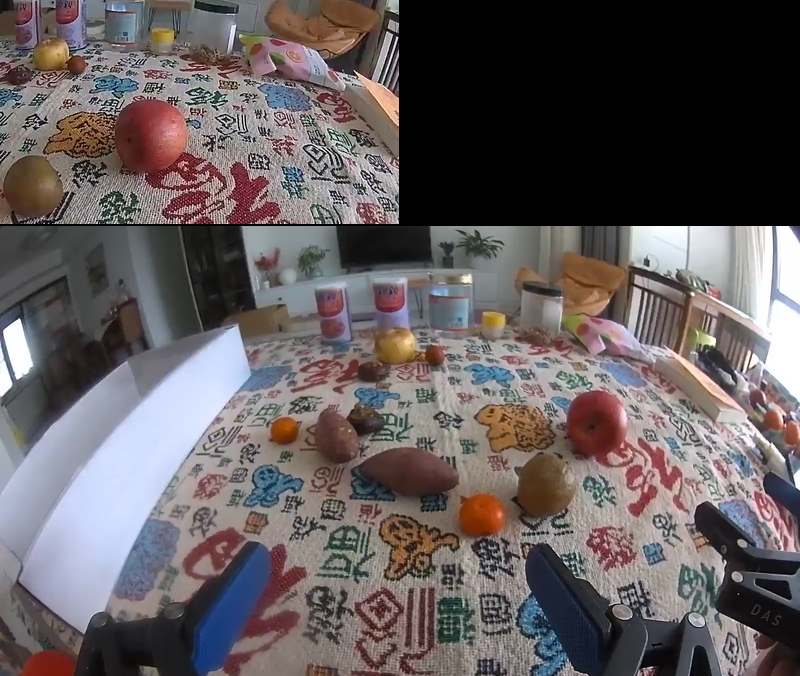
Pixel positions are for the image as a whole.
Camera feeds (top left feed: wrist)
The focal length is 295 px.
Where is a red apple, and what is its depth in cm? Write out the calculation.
Location: (151, 136)
Edge pixels: (151, 99), (151, 173)
Span in pixels = 173 - 99 = 74 px
Real span: about 6.4 cm
Distance = focal length * real span / span in pixels = 295 * 6.4 / 74 = 25.5 cm
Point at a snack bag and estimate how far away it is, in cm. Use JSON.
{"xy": [292, 59], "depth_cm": 49.8}
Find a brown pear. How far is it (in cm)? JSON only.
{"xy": [32, 186], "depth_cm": 19.4}
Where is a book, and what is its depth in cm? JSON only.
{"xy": [397, 121], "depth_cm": 36.2}
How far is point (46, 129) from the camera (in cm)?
31.3
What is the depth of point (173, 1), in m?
2.52
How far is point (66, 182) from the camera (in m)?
0.25
